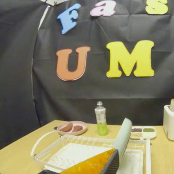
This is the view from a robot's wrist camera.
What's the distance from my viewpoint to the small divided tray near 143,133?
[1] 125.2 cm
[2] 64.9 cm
2
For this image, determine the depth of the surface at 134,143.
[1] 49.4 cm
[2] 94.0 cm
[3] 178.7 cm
1
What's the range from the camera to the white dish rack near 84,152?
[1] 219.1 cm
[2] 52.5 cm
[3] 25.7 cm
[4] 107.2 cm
2
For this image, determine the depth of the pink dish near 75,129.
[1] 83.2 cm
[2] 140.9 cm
1
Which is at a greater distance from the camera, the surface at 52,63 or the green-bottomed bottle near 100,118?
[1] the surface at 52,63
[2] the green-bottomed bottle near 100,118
1
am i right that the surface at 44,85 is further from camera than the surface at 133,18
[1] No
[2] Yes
2
